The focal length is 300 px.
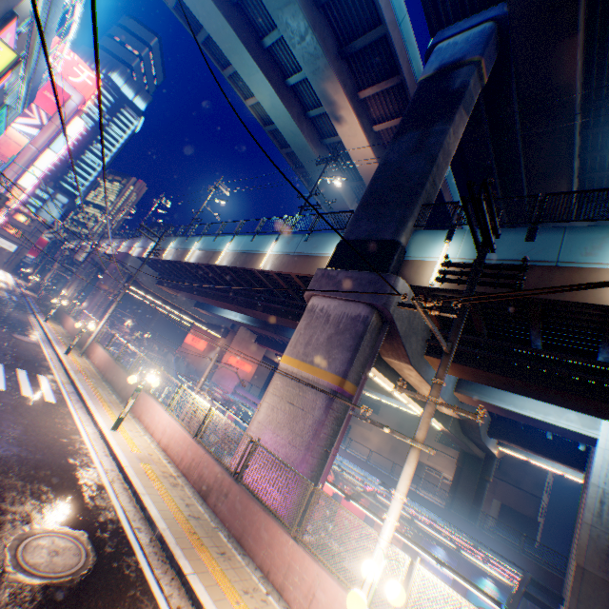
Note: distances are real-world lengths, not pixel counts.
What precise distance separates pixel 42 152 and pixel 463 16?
180 ft

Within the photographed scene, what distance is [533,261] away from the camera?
30.5ft

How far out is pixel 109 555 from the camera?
577 cm

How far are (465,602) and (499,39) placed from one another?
2297 centimetres

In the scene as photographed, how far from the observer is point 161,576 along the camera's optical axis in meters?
5.87

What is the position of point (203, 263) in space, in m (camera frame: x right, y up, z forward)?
(-7.61, 3.11, 22.88)

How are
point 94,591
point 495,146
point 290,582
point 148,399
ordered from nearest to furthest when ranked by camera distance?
point 94,591 → point 290,582 → point 148,399 → point 495,146

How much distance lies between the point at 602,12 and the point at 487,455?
3470cm

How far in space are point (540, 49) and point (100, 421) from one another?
2618 cm

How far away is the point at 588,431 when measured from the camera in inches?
519

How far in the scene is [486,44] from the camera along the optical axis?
15094mm

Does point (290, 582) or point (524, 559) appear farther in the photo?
point (524, 559)

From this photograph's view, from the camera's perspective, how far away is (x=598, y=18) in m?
14.7

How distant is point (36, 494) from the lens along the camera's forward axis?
251 inches

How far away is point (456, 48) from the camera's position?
1619cm

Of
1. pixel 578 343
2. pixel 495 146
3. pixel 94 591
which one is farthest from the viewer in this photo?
pixel 495 146

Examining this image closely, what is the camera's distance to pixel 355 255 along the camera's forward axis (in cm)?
1279

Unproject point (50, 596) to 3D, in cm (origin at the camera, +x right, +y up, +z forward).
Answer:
(-377, -434, 453)

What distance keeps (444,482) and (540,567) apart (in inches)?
1018

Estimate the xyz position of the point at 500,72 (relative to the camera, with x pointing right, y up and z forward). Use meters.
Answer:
(10.84, 12.78, 16.80)

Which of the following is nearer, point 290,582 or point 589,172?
point 290,582

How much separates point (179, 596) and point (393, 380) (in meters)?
11.5
